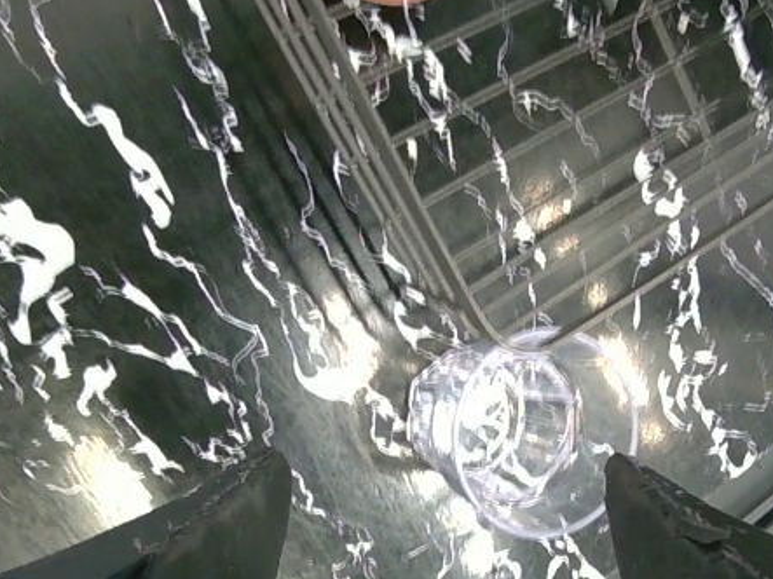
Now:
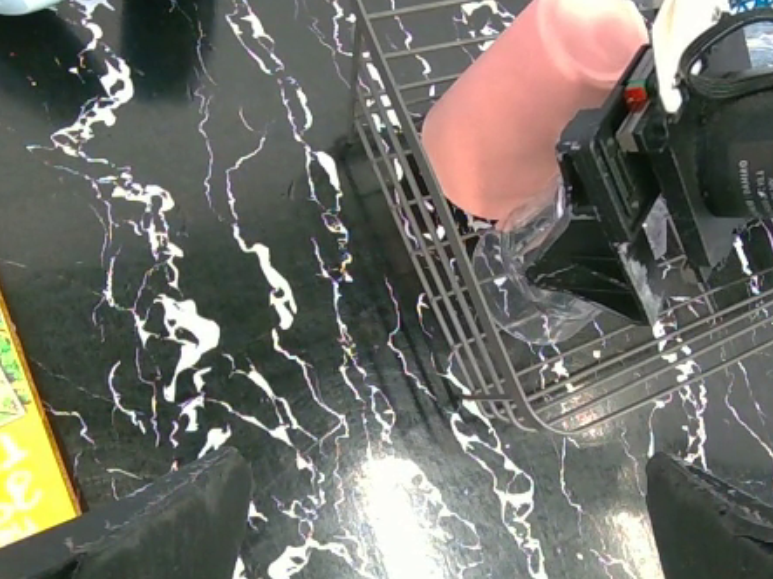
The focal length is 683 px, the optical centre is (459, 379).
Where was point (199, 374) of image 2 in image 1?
[56, 300]
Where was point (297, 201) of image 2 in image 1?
[145, 40]
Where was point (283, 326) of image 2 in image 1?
[158, 222]
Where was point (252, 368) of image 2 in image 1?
[126, 283]
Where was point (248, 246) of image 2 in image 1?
[87, 113]
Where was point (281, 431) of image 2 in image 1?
[181, 359]
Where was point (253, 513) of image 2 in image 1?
[164, 463]
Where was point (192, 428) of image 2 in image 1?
[64, 373]
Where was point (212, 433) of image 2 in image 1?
[89, 374]
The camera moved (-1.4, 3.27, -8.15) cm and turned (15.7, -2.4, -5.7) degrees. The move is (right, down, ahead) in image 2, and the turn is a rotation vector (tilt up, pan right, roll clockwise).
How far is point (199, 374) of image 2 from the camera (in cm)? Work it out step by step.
In image 1: (56, 300)
Lens distortion: small
Without the rotation = (56, 300) rotated by (-15.7, 2.4, 5.7) degrees = (95, 450)
Disparity in x = 95 - 199 = -104 px
Pixels from centre = 95 - 459 = -364 px
Depth = (focal length * move right - pixels from centre * move ahead) / disparity = (683 * (-1.4) - (-364) * (-8.15)) / (-104) = (-956.2 - 2966.6) / (-104) = -3922.8 / (-104) = 37.7 cm
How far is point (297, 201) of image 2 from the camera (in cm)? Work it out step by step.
In image 1: (145, 40)
Lens distortion: small
Without the rotation = (145, 40) rotated by (-15.7, 2.4, 5.7) degrees = (229, 229)
Disparity in x = 229 - 297 = -68 px
Pixels from centre = 229 - 459 = -230 px
Depth = (focal length * move right - pixels from centre * move ahead) / disparity = (683 * (-1.4) - (-230) * (-8.15)) / (-68) = (-956.2 - 1874.5) / (-68) = -2830.7 / (-68) = 41.6 cm
